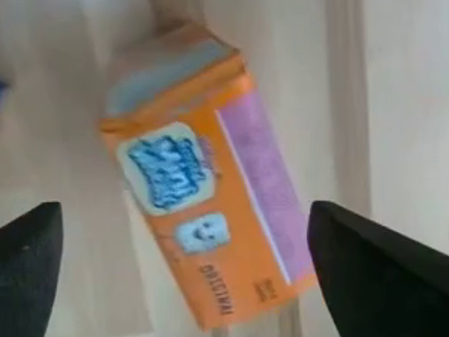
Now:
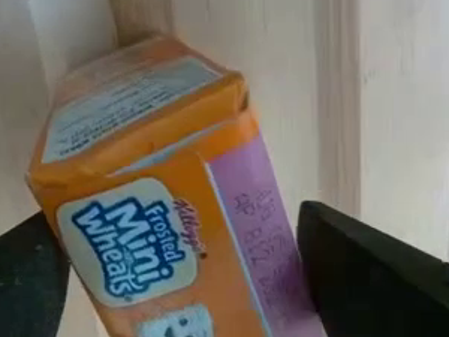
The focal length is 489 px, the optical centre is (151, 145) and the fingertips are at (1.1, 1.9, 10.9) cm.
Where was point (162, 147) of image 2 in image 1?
[186, 101]
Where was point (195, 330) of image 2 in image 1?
[215, 231]
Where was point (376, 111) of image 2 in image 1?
[381, 83]
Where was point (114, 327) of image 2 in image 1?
[158, 230]
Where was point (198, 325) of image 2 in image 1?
[217, 227]
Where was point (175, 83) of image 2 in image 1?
[197, 57]
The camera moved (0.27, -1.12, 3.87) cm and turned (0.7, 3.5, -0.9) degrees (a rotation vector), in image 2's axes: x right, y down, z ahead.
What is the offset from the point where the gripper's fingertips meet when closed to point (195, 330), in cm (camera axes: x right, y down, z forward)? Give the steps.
In image 1: (215, 231)
Lens distortion: small
With the camera's turn undone = (215, 231) rotated by (-0.7, -3.5, 0.9) degrees = (184, 237)
Shift in y = 237 − 330 = -93 px
Pixels from centre = 237 − 145 = 92 px
Depth = (focal length × move down − pixels from centre × move ahead) / shift = (489 × (-1.12) − 92 × 3.87) / (-93) = (-547.68 − 356.04) / (-93) = -903.72 / (-93) = 9.7 cm
Right of the camera = (x − centre x) × depth / focal length = (195 − 151) × 9.7 / 489 = 0.9 cm
Down from the camera = (y − centre y) × depth / focal length = (330 − 145) × 9.7 / 489 = 3.7 cm
Offset = (right, down, depth) − fingertips = (0.9, 3.7, 9.7) − (1.1, 1.9, 10.9) = (-0.2, 1.8, -1.2) cm
Is that point where the fingertips would close? maybe
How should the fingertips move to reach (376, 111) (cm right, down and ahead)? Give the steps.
In image 1: (381, 83)
Lens distortion: small
With the camera's turn undone = (381, 83) rotated by (-0.7, -3.5, 0.9) degrees = (346, 94)
Shift in x = 346 − 376 = -30 px
Pixels from centre = 346 − 151 = 195 px
Depth = (focal length × move right − pixels from centre × move ahead) / shift = (489 × 0.27 − 195 × 3.87) / (-30) = (132.03 − 754.65) / (-30) = -622.62 / (-30) = 20.8 cm
Right of the camera = (x − centre x) × depth / focal length = (376 − 151) × 20.8 / 489 = 9.6 cm
Down from the camera = (y − centre y) × depth / focal length = (111 − 145) × 20.8 / 489 = -1.4 cm
Offset = (right, down, depth) − fingertips = (9.6, -1.4, 20.8) − (1.1, 1.9, 10.9) = (8.5, -3.3, 9.9) cm
Is that point where the fingertips would close? no
